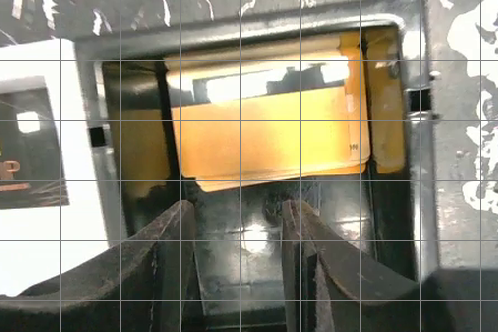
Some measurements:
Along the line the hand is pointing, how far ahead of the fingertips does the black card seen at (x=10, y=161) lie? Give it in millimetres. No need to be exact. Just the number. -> 65
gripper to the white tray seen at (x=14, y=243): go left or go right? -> left
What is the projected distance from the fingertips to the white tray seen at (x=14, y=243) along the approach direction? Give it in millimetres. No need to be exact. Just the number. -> 40
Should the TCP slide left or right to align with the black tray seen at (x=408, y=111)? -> right
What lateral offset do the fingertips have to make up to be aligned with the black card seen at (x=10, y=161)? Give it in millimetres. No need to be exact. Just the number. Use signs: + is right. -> -123
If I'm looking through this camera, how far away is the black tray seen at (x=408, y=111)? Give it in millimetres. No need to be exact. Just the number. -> 147
